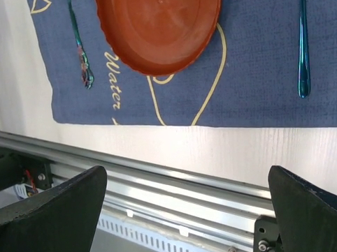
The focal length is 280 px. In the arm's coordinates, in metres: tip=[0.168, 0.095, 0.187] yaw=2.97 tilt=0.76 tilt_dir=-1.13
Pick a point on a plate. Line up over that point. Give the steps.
Plate: at (157, 14)
Where the gripper would land: (266, 111)
Offset right in the image ≈ -0.137 m
Offset up in the image ≈ 0.106 m
Image right, in the arm's axes = (cos(yaw), sin(yaw)) = (cos(2.97), sin(2.97)) = (-0.985, 0.171)
Image up, in the arm's axes = (-sin(yaw), cos(yaw)) = (-0.171, -0.985)
Move = offset right × image right + offset up × image up = -0.137 × (-0.985, 0.171) + 0.106 × (-0.171, -0.985) = (0.117, -0.128) m
New position = tip + move = (0.168, 0.095) + (0.117, -0.128) = (0.285, -0.033) m
Length of the move = √(0.117² + (-0.128)²) = 0.173 m
Lined up before moving (within 0.02 m)? 0.173 ≥ 0.02, so no
